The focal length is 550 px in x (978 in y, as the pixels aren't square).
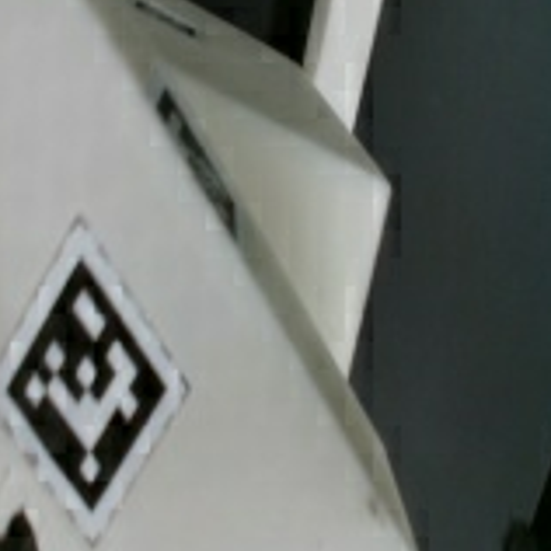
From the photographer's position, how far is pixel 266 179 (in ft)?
0.424

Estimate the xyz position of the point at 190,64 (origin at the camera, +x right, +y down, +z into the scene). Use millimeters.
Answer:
(-21, -29, 134)

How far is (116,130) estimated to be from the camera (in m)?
0.086

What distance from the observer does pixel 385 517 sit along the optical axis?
0.337ft

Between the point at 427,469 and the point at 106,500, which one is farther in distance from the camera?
the point at 427,469

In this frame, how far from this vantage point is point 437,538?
32.3 cm

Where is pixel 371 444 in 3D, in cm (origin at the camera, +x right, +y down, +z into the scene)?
(2.1, 2.1, 12.0)

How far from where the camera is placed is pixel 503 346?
1.003 feet

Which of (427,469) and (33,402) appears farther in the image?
(427,469)

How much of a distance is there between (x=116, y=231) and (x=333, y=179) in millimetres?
59

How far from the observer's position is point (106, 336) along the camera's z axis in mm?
92

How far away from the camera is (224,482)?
3.89 inches

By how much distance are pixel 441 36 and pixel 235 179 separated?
17.5 centimetres

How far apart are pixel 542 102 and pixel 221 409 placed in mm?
242

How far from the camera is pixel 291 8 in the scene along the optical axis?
257 mm

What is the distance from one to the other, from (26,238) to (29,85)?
0.014 metres

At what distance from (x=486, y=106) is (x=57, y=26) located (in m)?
0.240

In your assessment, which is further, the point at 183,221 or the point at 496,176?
the point at 496,176

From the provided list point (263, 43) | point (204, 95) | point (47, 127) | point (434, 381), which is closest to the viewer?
point (47, 127)

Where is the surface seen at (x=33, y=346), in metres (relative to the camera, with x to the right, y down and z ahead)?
(-0.041, 0.007, 0.091)

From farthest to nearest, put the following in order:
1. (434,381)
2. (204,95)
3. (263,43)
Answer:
(434,381) > (263,43) > (204,95)

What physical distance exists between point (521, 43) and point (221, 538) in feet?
0.771

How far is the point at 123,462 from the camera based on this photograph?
0.316 feet
